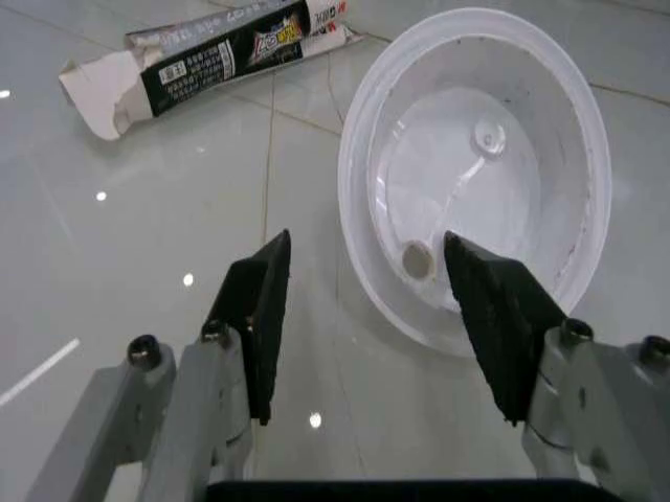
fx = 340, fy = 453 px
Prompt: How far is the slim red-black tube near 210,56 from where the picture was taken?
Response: Around 207 millimeters.

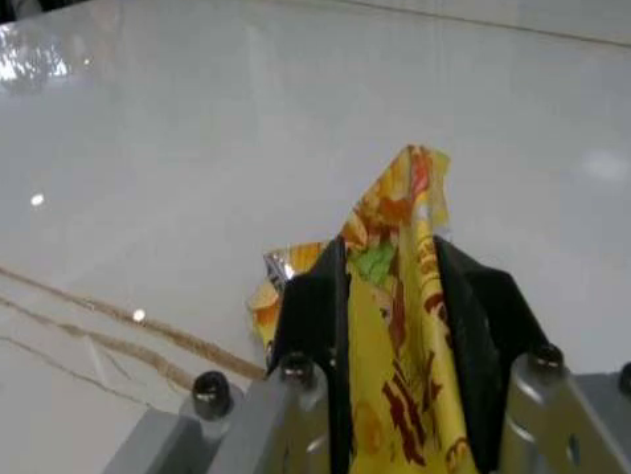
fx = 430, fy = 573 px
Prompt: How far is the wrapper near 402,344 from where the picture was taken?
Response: Around 129 millimeters.

